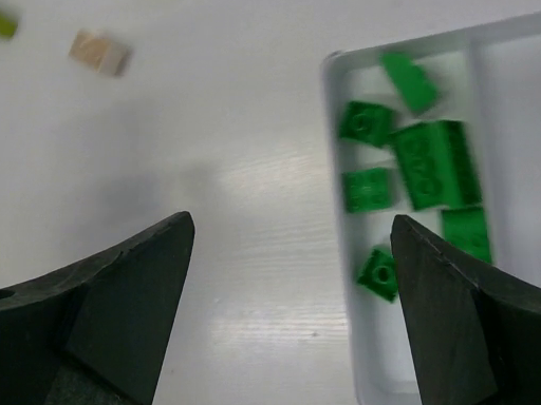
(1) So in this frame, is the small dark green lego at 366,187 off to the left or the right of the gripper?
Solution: Right.
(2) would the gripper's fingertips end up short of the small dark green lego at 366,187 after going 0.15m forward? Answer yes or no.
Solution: No.
